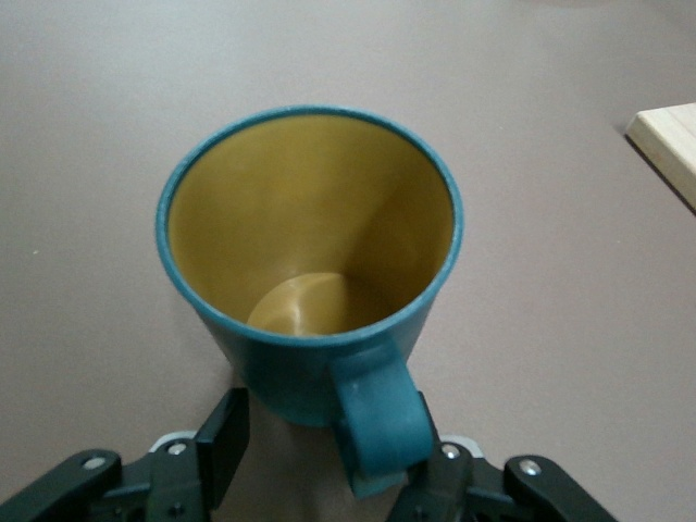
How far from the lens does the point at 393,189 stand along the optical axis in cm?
14.3

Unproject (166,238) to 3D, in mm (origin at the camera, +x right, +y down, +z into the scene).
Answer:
(-44, -6, 100)

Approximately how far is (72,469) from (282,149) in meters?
0.104

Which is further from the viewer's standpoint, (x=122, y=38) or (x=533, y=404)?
(x=122, y=38)

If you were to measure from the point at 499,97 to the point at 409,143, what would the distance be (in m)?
0.216

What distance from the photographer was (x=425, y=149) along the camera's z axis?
123 mm

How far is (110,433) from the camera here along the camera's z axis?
0.168 metres

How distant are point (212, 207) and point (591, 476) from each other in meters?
0.174

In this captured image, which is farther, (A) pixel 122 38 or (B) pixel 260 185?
(A) pixel 122 38

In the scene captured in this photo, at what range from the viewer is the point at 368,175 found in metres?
0.144

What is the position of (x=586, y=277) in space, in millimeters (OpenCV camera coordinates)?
(123, 6, 218)

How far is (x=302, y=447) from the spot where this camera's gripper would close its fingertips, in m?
0.014

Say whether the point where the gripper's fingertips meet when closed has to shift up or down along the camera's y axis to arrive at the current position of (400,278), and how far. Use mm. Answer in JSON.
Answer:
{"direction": "up", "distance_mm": 57}

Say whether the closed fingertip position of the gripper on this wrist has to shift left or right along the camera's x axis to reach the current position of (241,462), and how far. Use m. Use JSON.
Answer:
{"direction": "left", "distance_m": 0.032}

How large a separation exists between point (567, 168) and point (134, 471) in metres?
0.272

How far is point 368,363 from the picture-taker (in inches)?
3.74

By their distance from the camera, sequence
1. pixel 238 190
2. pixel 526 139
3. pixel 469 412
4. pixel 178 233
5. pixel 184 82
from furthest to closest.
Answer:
pixel 184 82 → pixel 526 139 → pixel 469 412 → pixel 238 190 → pixel 178 233

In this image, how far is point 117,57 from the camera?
31.6cm

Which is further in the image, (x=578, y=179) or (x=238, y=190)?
(x=578, y=179)

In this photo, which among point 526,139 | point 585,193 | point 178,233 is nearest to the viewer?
point 178,233

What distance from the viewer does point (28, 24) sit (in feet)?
1.104

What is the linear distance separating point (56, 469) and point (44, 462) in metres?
0.079

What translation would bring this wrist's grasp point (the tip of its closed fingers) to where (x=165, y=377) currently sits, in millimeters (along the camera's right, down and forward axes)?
(-70, -14, 17)

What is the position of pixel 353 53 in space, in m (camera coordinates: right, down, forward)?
(0.002, -0.166, 0.328)

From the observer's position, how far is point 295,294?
19.7cm

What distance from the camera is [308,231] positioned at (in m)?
0.171

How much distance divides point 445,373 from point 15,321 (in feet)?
0.651
